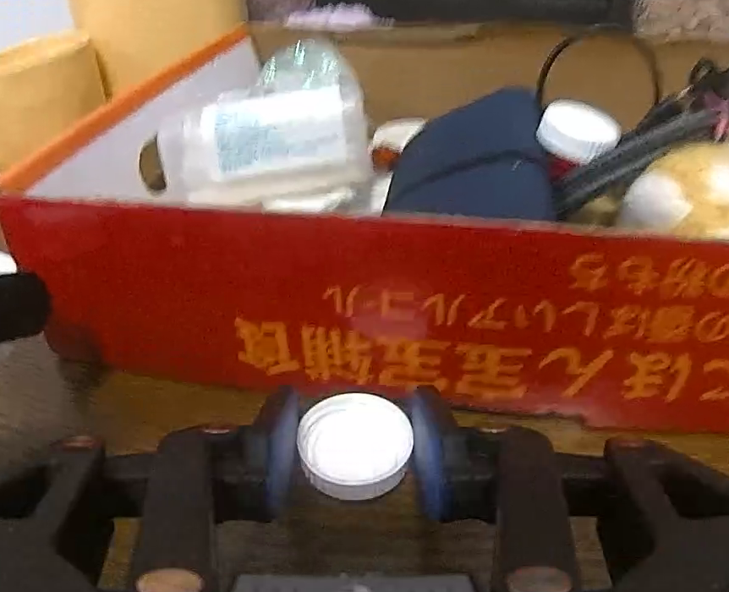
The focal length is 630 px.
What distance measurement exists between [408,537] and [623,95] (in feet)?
0.90

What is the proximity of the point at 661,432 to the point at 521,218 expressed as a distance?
77 millimetres

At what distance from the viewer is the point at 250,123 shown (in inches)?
9.09

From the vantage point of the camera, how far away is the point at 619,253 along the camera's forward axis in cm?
13.5

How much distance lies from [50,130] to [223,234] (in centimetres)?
27.0

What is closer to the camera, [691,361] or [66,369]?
[691,361]

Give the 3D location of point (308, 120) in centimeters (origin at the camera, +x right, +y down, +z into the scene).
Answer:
(-2.1, -6.6, 23.1)

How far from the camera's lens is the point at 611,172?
0.20m

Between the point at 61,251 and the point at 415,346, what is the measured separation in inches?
4.36

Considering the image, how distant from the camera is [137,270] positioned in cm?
17.5

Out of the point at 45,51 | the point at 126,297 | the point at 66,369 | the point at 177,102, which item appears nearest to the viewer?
the point at 126,297

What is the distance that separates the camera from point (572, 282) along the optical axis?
0.14 meters

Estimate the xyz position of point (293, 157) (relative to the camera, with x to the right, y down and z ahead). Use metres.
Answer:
(-0.027, -0.052, 0.235)

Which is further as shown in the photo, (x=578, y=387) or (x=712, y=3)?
(x=712, y=3)

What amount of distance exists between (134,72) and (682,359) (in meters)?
0.39

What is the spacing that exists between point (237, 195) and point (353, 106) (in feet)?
0.19

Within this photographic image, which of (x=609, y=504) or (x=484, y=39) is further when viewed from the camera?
(x=484, y=39)

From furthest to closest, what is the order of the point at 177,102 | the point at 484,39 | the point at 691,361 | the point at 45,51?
the point at 45,51 → the point at 484,39 → the point at 177,102 → the point at 691,361

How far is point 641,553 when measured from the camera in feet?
0.22

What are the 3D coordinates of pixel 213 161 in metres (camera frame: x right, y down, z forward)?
(-0.058, -0.051, 0.234)

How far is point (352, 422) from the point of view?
0.12 meters

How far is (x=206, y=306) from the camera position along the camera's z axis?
0.578ft

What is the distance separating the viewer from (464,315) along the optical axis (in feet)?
0.51
